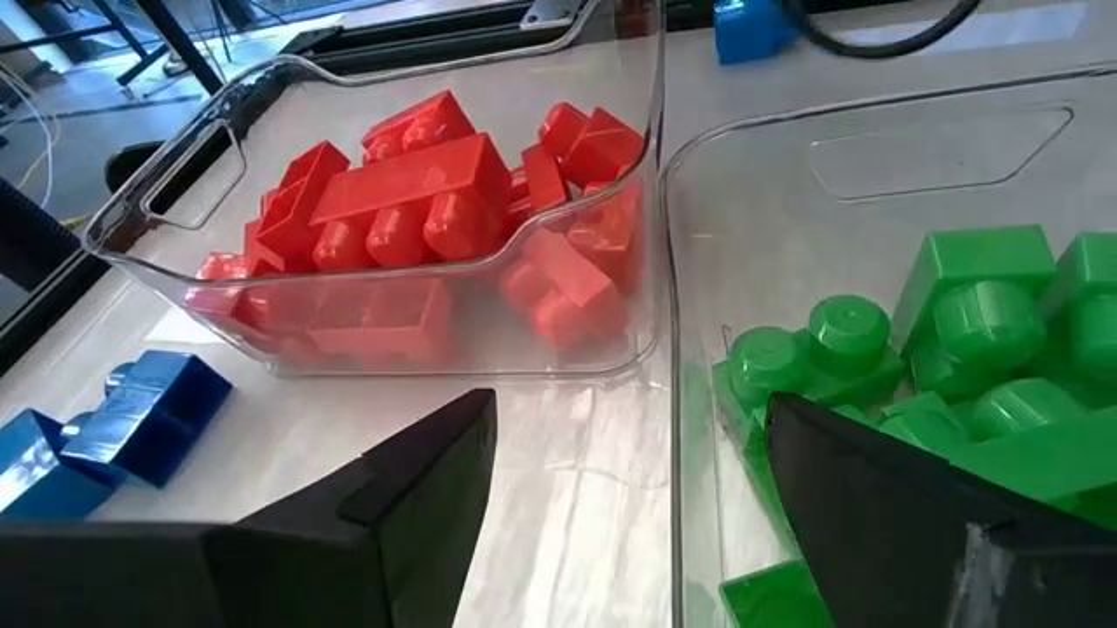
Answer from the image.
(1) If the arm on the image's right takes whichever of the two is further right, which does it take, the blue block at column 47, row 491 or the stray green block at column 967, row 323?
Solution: The stray green block.
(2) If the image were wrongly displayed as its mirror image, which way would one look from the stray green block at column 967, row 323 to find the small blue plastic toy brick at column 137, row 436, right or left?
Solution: Right.
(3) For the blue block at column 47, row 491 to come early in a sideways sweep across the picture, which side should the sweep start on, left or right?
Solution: Left.
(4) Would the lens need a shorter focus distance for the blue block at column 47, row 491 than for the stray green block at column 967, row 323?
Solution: No.
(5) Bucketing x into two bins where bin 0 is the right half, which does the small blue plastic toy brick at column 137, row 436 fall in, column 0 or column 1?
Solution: Column 1.
